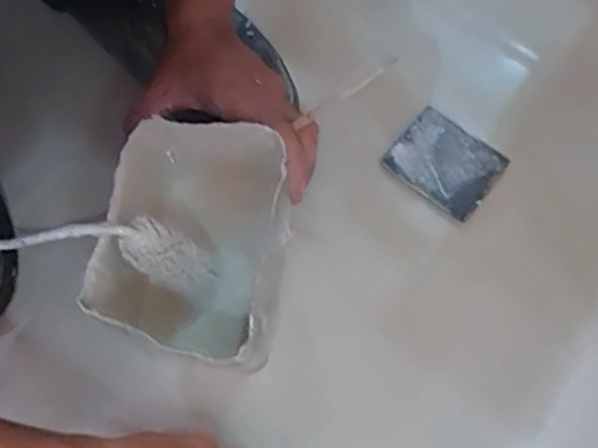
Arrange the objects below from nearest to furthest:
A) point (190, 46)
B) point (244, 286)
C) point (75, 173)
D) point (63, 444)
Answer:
point (63, 444) < point (190, 46) < point (244, 286) < point (75, 173)

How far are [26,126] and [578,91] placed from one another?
525mm

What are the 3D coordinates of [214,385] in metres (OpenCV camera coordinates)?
(-0.068, 0.132, 0.519)

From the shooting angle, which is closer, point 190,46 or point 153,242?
point 153,242

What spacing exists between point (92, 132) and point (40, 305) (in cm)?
17.1

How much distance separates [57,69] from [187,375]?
12.18 inches

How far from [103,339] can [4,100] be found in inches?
9.41

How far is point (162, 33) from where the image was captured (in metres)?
0.52

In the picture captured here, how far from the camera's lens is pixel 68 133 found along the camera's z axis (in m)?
0.60

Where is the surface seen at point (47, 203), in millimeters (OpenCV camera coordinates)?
(-228, -19, 577)

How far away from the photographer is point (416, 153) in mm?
557

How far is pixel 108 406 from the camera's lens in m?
0.51

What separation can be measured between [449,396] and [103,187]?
14.36 inches

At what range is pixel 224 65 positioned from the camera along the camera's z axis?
1.557ft

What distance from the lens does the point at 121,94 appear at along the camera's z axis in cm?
61.1

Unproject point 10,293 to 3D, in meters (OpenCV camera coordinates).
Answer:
(-0.242, 0.058, 0.536)

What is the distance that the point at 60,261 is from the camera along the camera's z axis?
1.807ft

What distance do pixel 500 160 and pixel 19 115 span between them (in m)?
0.43

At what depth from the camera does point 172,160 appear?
0.48 meters

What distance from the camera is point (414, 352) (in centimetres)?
56.8

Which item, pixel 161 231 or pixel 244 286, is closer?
pixel 161 231

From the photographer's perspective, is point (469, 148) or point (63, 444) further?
point (469, 148)

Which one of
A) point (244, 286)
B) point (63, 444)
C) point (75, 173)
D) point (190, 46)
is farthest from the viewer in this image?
point (75, 173)
